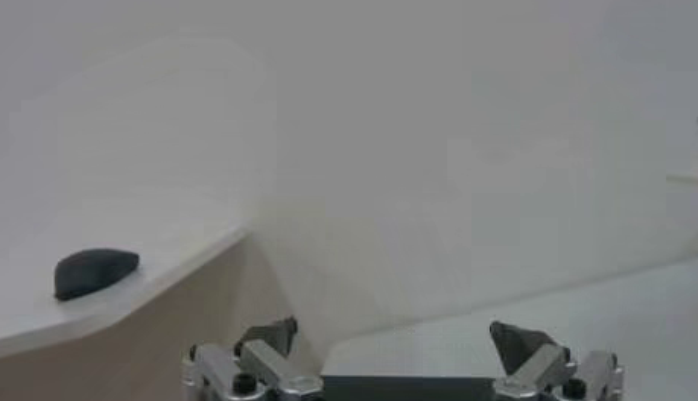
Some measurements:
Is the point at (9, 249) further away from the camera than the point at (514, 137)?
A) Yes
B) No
A)
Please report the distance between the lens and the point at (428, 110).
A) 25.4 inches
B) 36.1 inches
A)
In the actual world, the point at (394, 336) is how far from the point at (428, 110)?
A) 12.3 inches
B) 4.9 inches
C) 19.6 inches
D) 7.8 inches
A)
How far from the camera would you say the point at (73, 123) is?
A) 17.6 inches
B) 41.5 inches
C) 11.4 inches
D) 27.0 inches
D)
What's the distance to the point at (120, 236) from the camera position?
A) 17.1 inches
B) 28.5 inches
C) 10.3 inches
B)
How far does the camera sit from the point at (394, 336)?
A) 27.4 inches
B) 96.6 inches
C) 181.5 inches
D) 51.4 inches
A)
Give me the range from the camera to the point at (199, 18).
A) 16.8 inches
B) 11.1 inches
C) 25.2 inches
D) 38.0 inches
C)
